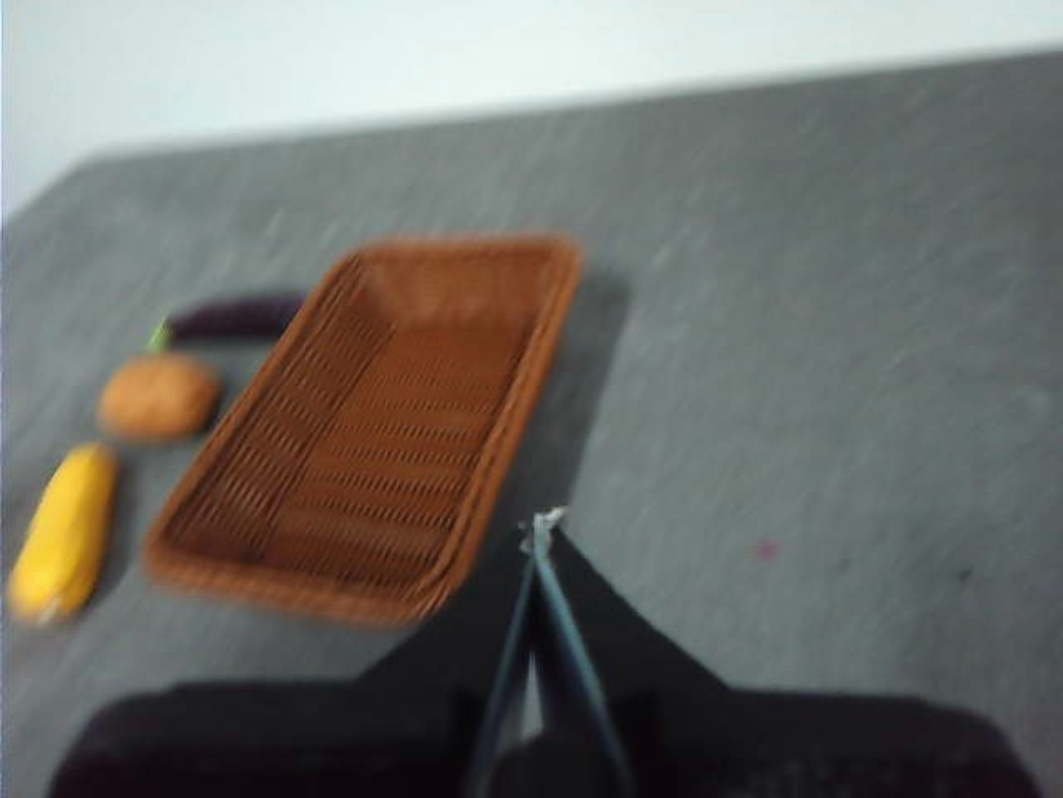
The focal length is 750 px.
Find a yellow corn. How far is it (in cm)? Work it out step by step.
Position in the image: (63, 531)
Endpoints: (36, 624), (102, 445)
Span in the image = √((102 - 36)² + (624 - 445)²) = 191 px
Physical span ≈ 12.5 cm
Depth = focal length × physical span / span in the image = 750 × 12.5 / 191 = 49.1 cm
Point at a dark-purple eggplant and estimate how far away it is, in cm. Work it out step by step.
Position in the image: (225, 318)
Endpoints: (230, 297), (233, 340)
Span in the image = √((233 - 230)² + (340 - 297)²) = 43 px
Physical span ≈ 3.5 cm
Depth = focal length × physical span / span in the image = 750 × 3.5 / 43 = 61.0 cm
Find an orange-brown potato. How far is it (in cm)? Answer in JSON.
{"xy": [158, 399], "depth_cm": 51.9}
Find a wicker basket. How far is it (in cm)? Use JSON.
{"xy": [374, 423], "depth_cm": 50.1}
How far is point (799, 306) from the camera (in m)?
0.49
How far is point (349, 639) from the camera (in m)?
0.40
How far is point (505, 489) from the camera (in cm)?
44.3
